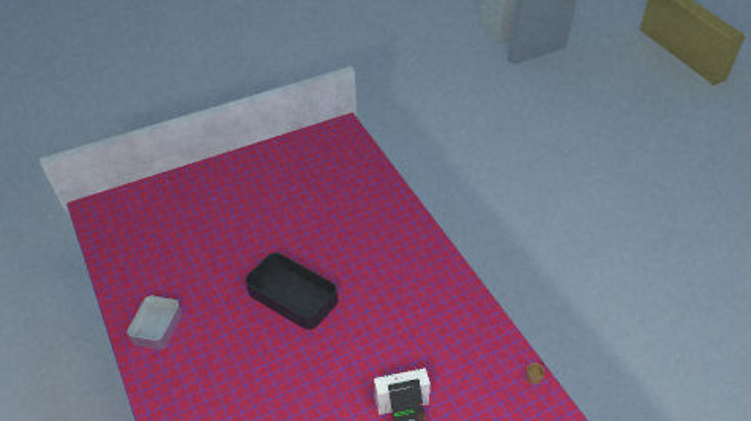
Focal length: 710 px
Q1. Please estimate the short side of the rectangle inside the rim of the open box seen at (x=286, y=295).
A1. 8.9 centimeters

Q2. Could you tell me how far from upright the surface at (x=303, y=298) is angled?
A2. 90°

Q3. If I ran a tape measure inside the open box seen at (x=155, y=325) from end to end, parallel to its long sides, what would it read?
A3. 8.8 centimeters

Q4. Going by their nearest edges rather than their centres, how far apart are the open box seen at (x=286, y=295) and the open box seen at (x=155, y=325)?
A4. 12.7 centimeters

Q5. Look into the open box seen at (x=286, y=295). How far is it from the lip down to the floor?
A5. 3.6 centimeters

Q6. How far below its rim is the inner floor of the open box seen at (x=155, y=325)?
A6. 2.7 centimeters

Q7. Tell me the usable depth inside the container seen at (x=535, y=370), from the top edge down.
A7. 1.8 centimeters

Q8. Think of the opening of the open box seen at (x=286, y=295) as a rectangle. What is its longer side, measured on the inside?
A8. 15.9 centimeters

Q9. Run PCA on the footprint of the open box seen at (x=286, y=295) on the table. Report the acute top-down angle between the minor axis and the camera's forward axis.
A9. 35°

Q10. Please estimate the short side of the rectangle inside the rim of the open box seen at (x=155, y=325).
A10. 6.2 centimeters

